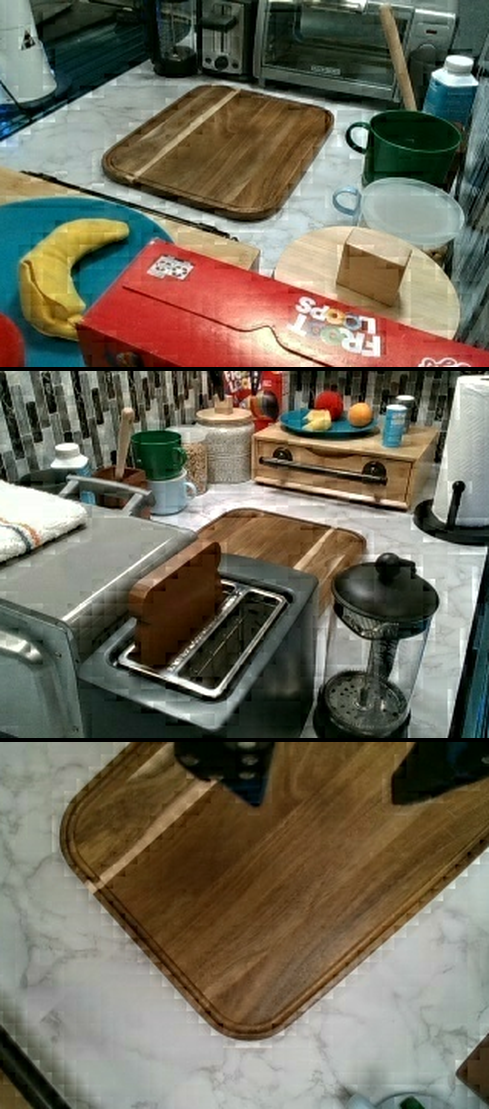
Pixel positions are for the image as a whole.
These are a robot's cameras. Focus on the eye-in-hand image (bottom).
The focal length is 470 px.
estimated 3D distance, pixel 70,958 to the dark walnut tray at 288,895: 228 millimeters
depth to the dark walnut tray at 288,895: 452 millimeters
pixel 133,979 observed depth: 471 millimeters
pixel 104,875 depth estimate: 467 millimeters
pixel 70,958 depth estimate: 477 millimeters
